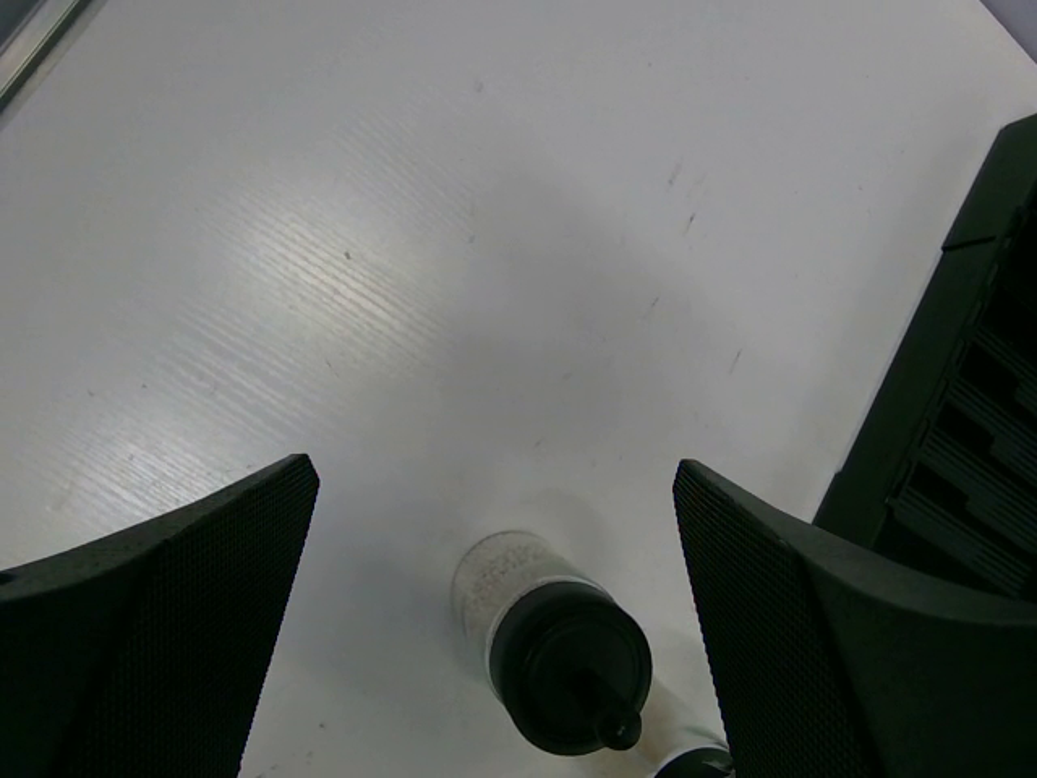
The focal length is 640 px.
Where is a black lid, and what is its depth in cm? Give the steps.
Pixel: (571, 660)
Edges: (490, 668), (650, 668)
Span in pixels = 650 - 490 = 160 px
Real span ≈ 6.3 cm
Depth = focal length · real span / span in pixels = 640 · 6.3 / 160 = 25.2 cm
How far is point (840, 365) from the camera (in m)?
0.400
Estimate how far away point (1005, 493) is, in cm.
41.4
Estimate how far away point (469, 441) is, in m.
0.338
